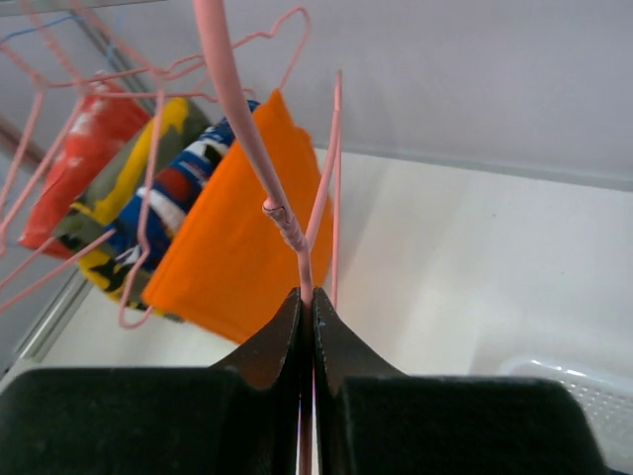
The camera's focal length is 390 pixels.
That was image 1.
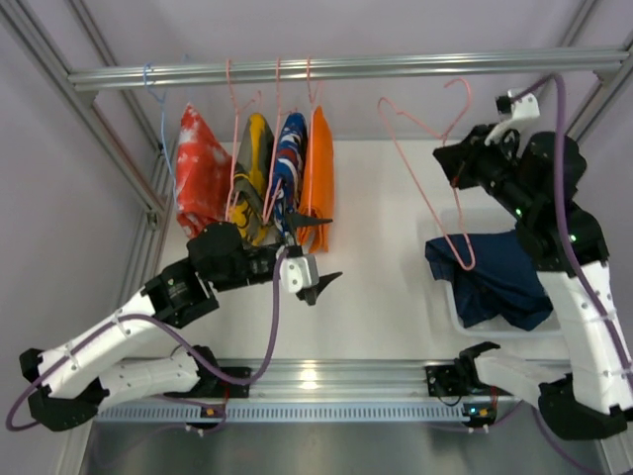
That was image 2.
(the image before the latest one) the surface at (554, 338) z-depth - 20 in
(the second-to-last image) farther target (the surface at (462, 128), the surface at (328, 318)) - the surface at (462, 128)
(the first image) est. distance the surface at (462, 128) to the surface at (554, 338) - 14 in
